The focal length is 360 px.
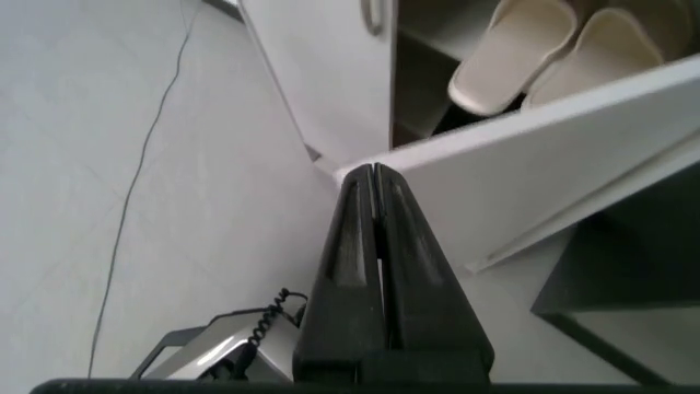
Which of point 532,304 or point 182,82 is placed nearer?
point 532,304

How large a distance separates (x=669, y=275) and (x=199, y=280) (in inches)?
45.52

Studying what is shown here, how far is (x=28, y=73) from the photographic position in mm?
1499

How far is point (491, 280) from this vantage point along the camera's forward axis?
1025 mm

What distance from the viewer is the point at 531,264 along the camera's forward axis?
103.1cm

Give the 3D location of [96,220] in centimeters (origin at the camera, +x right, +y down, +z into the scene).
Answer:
(-88.7, 9.1, 125.3)

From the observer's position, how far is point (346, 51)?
459 mm

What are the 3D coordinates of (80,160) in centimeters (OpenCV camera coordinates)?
(-100.8, -13.0, 133.6)

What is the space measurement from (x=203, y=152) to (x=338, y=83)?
3.026 ft

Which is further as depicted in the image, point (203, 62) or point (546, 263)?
point (203, 62)

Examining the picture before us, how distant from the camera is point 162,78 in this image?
142.6 cm

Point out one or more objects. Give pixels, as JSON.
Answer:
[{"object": "open door", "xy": [548, 164]}]

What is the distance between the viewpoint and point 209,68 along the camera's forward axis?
1416 mm

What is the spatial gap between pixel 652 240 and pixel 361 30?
0.67 metres

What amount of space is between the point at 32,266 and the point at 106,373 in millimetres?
508

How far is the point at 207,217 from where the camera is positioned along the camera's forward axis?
1214mm

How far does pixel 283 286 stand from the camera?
1102 millimetres

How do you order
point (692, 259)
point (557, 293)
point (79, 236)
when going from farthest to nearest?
point (79, 236) > point (557, 293) > point (692, 259)
